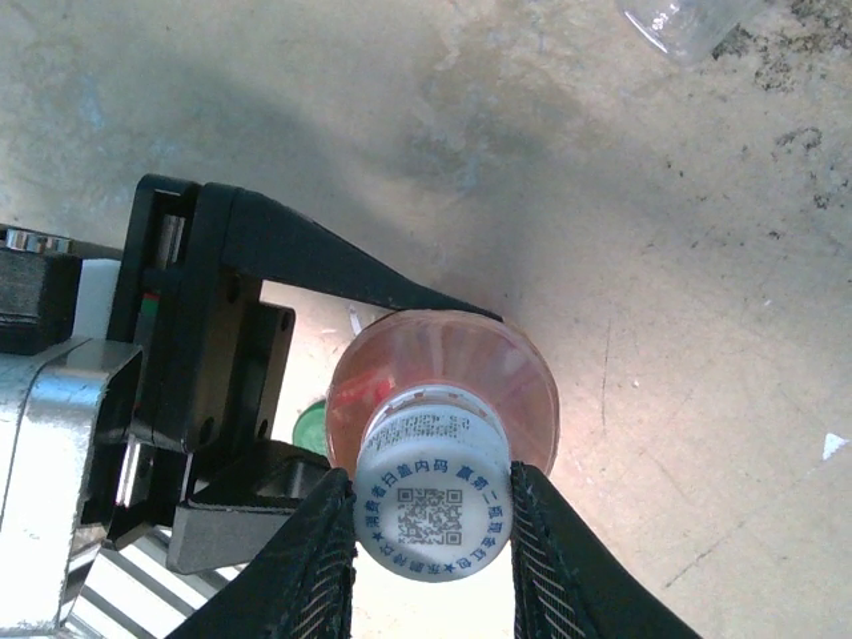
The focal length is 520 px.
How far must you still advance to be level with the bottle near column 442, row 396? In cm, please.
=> 1.6 cm
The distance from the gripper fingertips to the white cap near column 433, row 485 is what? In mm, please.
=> 6 mm
